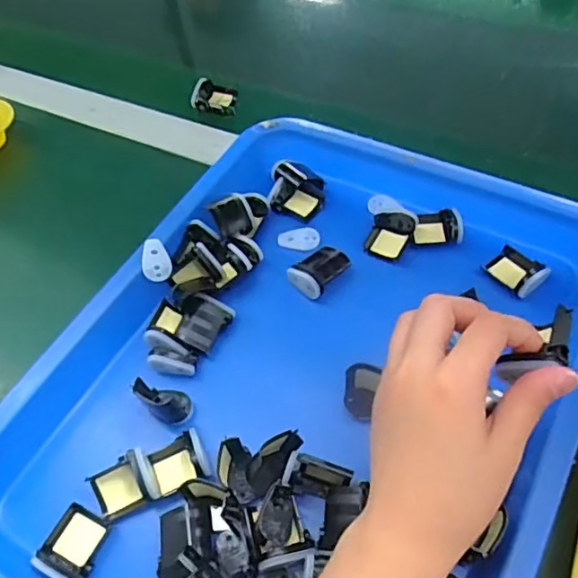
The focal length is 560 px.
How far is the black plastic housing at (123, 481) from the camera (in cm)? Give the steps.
Edges: (96, 499), (152, 471)
Real size ≈ 4.1 cm
Size in pixels = sqrt((152 - 96)^2 + (499 - 471)^2) = 63 px
Distance from the camera = focal length * real size / size in pixels = 560 * 4.1 / 63 = 36.4 cm
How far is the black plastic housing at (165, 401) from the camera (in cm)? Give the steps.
Edges: (132, 391), (192, 412)
Real size ≈ 4.5 cm
Size in pixels = sqrt((192 - 132)^2 + (412 - 391)^2) = 64 px
Distance from the camera = focal length * real size / size in pixels = 560 * 4.5 / 64 = 39.4 cm
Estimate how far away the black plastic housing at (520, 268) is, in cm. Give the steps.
Edges: (495, 256), (538, 287)
Real size ≈ 4.1 cm
Size in pixels = sqrt((538 - 495)^2 + (287 - 256)^2) = 53 px
Distance from the camera = focal length * real size / size in pixels = 560 * 4.1 / 53 = 43.3 cm
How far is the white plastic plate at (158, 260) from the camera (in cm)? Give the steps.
Edges: (156, 238), (156, 282)
Real size ≈ 3.6 cm
Size in pixels = 282 - 238 = 44 px
Distance from the camera = focal length * real size / size in pixels = 560 * 3.6 / 44 = 45.8 cm
